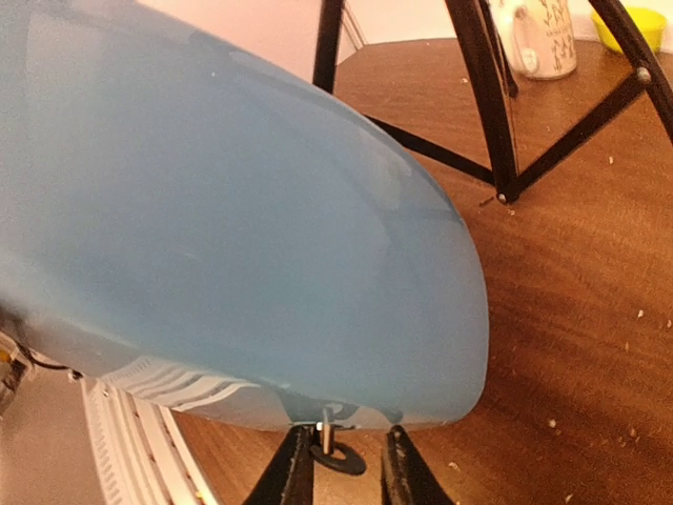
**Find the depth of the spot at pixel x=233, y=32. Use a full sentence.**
The camera sees the spot at pixel x=233, y=32 at a depth of 23.3 in.

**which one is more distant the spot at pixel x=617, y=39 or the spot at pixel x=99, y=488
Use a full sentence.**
Between the spot at pixel x=617, y=39 and the spot at pixel x=99, y=488, the object deeper in the scene is the spot at pixel x=99, y=488.

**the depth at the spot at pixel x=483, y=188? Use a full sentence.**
Measured from the camera, the spot at pixel x=483, y=188 is 11.6 in away.

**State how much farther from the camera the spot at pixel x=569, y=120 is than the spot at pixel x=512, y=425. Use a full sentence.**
The spot at pixel x=569, y=120 is more remote from the camera than the spot at pixel x=512, y=425 by 5.1 in.

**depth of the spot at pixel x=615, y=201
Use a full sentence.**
The picture puts the spot at pixel x=615, y=201 at a depth of 8.7 in.

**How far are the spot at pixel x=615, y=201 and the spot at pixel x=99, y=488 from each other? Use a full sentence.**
The distance separating the spot at pixel x=615, y=201 and the spot at pixel x=99, y=488 is roughly 21.5 in.

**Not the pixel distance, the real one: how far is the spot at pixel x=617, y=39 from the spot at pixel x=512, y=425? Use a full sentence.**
The 3D distance between the spot at pixel x=617, y=39 and the spot at pixel x=512, y=425 comes to 8.0 in.

